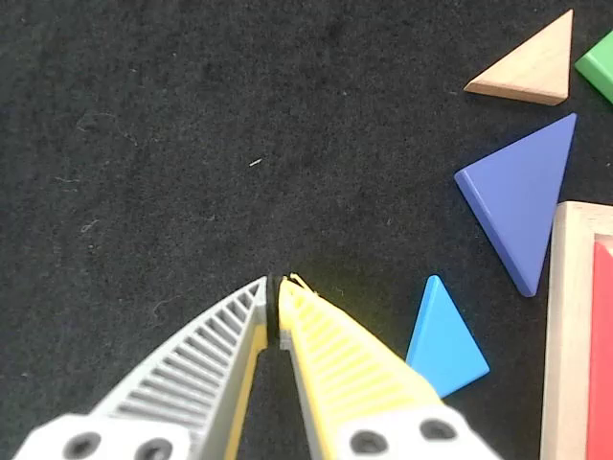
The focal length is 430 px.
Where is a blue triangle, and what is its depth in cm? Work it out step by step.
Position in the image: (442, 338)
Edges: (407, 353), (464, 321)
Span in pixels = √((464 − 407)² + (353 − 321)²) = 65 px
Physical span ≈ 2.1 cm
Distance = focal length × physical span ÷ span in pixels = 430 × 2.1 ÷ 65 = 13.9 cm
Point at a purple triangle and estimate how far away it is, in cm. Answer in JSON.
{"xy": [521, 195], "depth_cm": 14.7}
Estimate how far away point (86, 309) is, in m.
0.148
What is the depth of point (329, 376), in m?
0.093
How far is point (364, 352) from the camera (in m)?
0.098
